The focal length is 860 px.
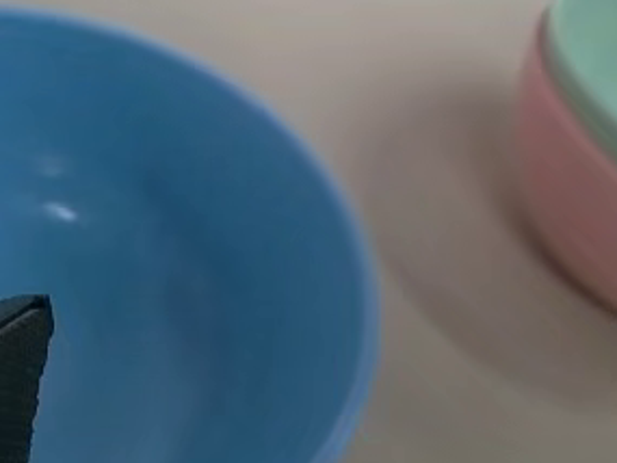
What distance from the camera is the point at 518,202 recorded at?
273mm

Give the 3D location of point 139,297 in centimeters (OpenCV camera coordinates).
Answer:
(-3.9, 1.5, 19.6)

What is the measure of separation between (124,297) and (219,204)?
0.03m

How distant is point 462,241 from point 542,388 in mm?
52

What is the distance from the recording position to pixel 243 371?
0.18m

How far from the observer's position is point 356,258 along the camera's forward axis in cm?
16.8

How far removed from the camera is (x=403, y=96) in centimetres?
29.8

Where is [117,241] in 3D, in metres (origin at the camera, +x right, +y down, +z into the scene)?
(-0.045, 0.002, 0.201)

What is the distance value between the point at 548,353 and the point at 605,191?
4.6 centimetres

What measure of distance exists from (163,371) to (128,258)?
30mm

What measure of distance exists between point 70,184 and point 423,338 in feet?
0.32

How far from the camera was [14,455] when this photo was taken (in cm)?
8.6

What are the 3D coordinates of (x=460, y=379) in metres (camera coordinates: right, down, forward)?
(0.038, 0.038, 0.216)

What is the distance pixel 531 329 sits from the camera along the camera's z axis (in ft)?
0.78

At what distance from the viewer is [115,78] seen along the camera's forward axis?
195 millimetres

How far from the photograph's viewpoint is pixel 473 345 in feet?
0.74

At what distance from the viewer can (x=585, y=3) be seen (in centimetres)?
26.9

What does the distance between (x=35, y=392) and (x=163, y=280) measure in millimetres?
103
